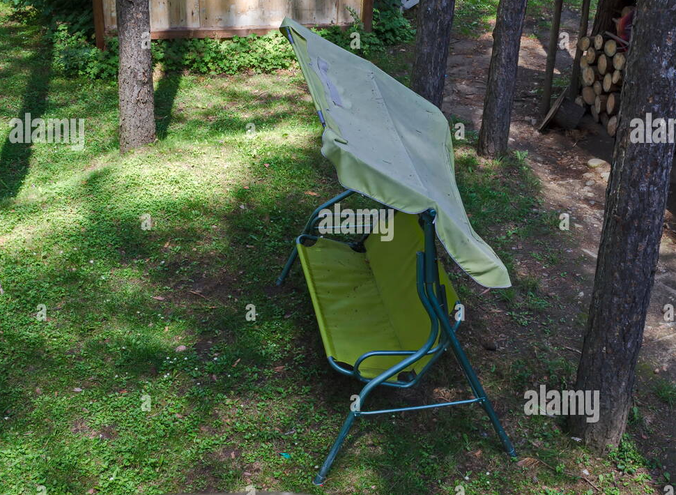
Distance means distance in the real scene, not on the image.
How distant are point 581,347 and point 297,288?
8.13 feet

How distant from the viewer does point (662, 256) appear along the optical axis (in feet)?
26.7

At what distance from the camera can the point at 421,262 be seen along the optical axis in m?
5.19

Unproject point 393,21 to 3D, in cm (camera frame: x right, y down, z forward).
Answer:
(92, -373, 1291)

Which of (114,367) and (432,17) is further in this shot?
(432,17)

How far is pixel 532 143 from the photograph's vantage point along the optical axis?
1050 cm

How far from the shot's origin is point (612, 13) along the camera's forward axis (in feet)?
36.0

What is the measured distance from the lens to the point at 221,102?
10.5 meters

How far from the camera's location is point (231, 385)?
5889 mm

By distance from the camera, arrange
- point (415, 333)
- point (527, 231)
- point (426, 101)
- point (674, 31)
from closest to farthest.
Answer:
point (674, 31) → point (415, 333) → point (426, 101) → point (527, 231)

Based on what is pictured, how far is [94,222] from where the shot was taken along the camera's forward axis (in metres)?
7.69

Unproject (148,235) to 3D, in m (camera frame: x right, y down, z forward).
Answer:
(-1.84, -0.12, 7.58)

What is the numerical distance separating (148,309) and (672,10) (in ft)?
14.9

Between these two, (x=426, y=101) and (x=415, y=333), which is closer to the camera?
(x=415, y=333)

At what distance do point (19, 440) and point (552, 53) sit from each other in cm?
841

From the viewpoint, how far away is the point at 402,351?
17.8ft

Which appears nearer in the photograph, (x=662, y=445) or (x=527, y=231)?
(x=662, y=445)

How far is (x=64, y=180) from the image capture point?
837 cm

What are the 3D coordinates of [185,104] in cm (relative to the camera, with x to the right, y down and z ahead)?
(-201, -187, 1030)

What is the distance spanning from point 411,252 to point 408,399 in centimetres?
113

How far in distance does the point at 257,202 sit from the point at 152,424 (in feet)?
10.5

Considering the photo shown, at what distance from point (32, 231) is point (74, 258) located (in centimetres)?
67

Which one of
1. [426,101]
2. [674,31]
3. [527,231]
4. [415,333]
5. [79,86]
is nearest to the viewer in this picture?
[674,31]
